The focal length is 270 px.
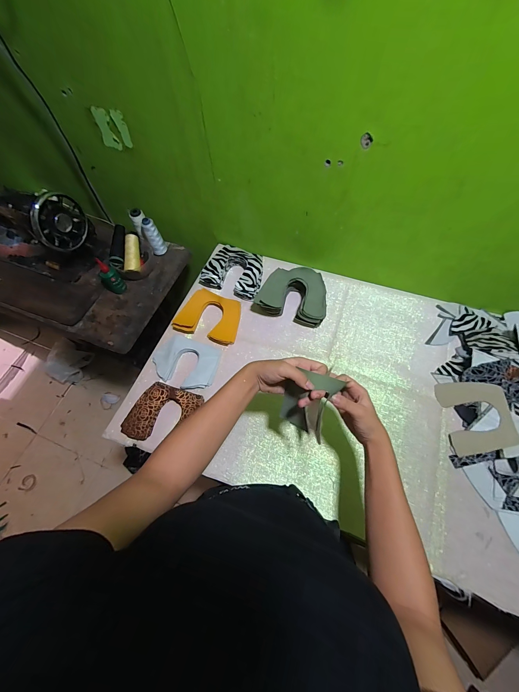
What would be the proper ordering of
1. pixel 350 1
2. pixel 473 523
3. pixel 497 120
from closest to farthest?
1. pixel 350 1
2. pixel 497 120
3. pixel 473 523

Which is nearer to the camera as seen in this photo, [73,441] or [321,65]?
[321,65]

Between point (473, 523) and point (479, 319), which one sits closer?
point (473, 523)

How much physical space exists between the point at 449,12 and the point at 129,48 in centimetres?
54.1

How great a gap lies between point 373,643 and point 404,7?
669 mm

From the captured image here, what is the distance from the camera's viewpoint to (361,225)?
2.014ft

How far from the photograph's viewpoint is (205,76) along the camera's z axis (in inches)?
19.31

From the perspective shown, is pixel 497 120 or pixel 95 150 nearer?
pixel 497 120

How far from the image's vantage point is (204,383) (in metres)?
0.643

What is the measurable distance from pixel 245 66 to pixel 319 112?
5.76 inches

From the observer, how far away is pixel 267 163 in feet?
1.900

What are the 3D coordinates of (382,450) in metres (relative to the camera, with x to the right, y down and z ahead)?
(0.183, 0.156, 0.399)

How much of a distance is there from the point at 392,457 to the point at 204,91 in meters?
0.727

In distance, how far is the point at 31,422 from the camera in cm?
149.7

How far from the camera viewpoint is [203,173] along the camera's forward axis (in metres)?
0.669

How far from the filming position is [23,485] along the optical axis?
1.286m

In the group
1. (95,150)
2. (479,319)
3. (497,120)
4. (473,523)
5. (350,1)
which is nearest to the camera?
(350,1)

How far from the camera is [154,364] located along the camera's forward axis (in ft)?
2.163

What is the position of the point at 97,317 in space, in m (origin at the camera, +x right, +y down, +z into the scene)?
(-0.454, -0.080, 0.751)

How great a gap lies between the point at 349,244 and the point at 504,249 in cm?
31.2

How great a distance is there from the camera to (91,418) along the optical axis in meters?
1.387

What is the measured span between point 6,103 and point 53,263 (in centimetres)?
41.7

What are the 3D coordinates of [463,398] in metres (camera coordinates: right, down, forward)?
(0.448, 0.115, 0.590)
